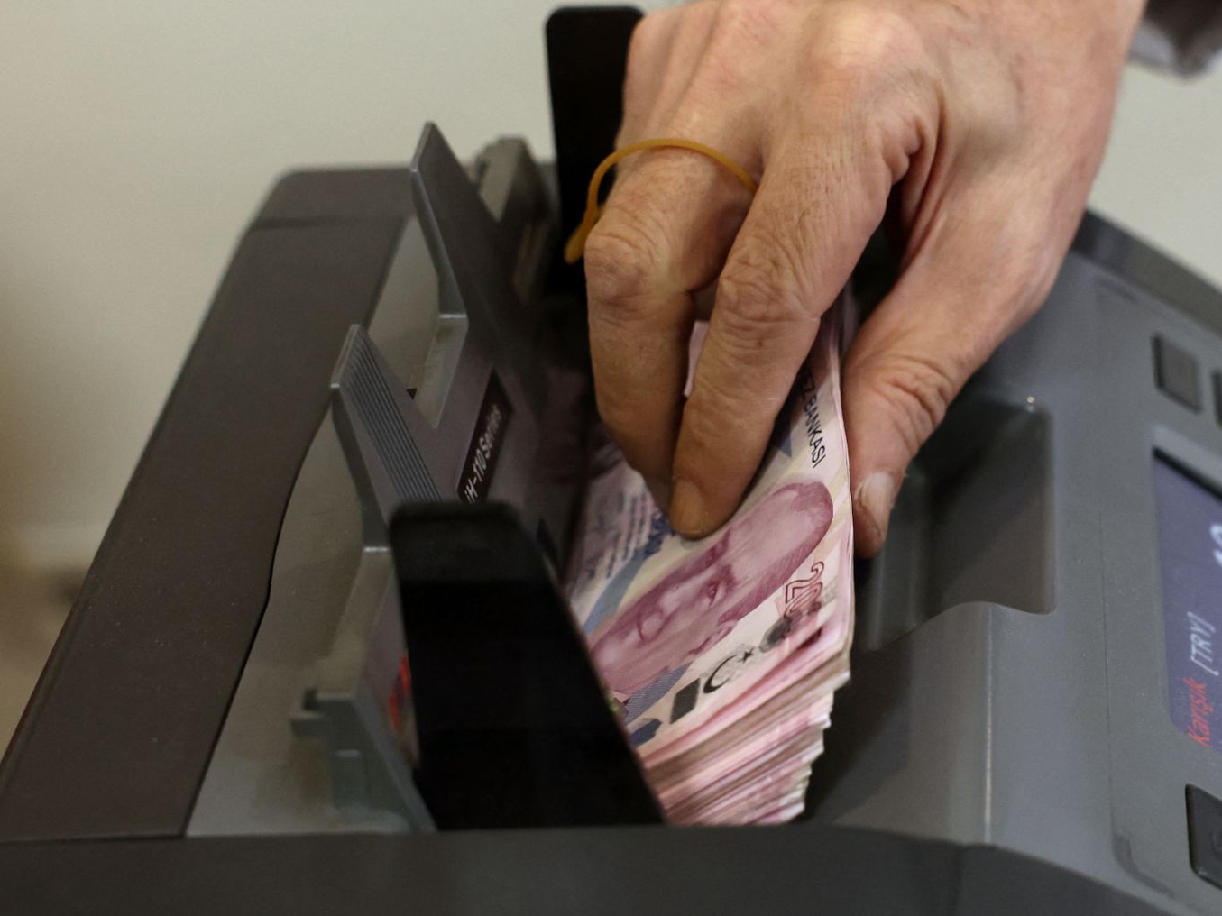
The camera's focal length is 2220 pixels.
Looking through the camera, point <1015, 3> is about 0.52 m away.
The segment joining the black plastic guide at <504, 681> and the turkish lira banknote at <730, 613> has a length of 0.06 m.
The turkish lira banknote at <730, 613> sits 0.44 m from the camera.
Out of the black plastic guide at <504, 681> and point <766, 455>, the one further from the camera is point <766, 455>.
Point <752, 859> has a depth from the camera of 0.38 m.
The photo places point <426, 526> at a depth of 0.37 m.
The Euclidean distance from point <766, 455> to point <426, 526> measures 0.11 m.
